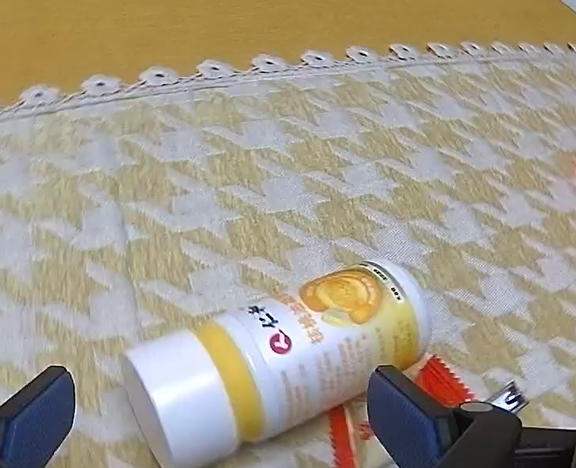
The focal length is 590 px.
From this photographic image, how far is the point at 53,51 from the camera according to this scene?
0.331 metres

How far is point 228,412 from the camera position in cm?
17.4

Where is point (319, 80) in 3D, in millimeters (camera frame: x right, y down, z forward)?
(20, -95, 361)

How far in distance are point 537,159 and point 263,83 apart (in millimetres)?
182

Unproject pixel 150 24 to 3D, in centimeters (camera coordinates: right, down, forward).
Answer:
(-8.8, -13.8, 36.7)

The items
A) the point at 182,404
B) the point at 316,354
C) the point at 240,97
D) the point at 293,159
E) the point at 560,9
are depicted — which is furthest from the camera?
the point at 560,9

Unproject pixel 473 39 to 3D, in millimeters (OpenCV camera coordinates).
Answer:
(152, -156, 448)

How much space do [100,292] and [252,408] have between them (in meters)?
0.092

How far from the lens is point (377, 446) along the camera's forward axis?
21.0cm

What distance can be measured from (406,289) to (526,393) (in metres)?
0.090

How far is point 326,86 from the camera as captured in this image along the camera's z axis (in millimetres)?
358

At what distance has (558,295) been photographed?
288 mm

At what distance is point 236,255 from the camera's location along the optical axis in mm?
262

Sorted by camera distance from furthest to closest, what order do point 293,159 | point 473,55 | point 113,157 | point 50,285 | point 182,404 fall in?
1. point 473,55
2. point 293,159
3. point 113,157
4. point 50,285
5. point 182,404

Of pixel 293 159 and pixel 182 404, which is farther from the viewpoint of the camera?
pixel 293 159

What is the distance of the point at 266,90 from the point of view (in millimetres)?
343

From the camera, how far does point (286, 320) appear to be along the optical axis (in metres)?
0.192

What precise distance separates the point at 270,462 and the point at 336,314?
0.197 ft

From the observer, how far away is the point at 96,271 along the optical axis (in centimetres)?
24.0

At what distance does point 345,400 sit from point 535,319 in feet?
0.410

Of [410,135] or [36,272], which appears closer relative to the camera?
[36,272]

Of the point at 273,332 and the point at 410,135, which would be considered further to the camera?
the point at 410,135

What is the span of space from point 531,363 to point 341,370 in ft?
0.384
